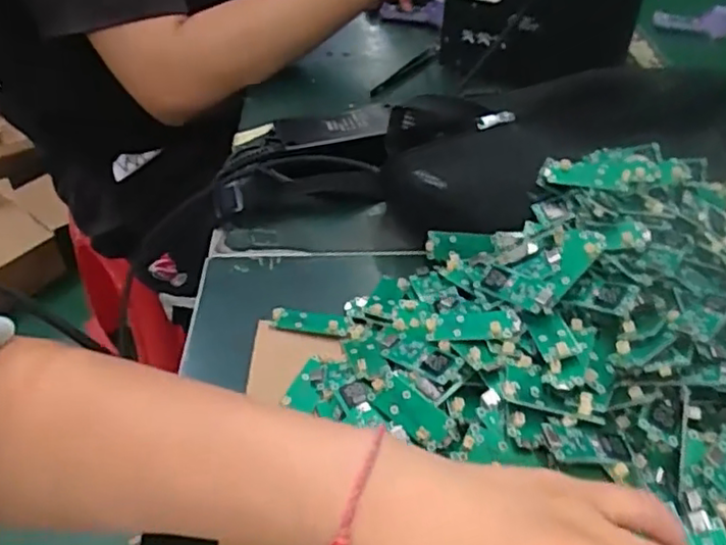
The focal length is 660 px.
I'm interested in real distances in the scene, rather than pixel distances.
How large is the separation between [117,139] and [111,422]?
55.5cm

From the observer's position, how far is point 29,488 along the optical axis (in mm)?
290

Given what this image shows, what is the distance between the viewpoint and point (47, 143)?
0.79m

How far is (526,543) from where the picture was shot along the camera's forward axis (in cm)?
22.7

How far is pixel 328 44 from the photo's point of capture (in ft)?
2.18

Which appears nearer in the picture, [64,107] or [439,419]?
[439,419]

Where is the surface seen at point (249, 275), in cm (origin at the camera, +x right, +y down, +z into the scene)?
(-7.6, 0.1, 44.7)

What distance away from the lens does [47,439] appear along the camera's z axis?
285mm

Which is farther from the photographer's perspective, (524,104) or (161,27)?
(161,27)

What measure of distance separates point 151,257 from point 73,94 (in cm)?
20.4

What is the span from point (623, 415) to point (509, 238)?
0.12m

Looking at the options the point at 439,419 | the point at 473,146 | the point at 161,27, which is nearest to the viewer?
the point at 439,419

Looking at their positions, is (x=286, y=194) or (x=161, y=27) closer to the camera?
(x=286, y=194)

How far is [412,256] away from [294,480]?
235 millimetres

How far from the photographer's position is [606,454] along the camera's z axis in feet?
0.99

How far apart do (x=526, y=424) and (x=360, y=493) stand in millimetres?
106

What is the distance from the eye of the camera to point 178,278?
82.2 centimetres

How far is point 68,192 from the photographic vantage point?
833 millimetres

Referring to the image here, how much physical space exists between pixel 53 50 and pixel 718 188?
603 mm

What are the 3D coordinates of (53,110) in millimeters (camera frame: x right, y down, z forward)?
(-342, -180, 742)

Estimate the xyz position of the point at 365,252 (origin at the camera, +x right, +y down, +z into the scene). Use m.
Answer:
(0.002, -0.014, 0.464)

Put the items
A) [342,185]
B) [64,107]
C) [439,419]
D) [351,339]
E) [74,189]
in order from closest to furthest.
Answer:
1. [439,419]
2. [351,339]
3. [342,185]
4. [64,107]
5. [74,189]

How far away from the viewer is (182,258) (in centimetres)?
80.1
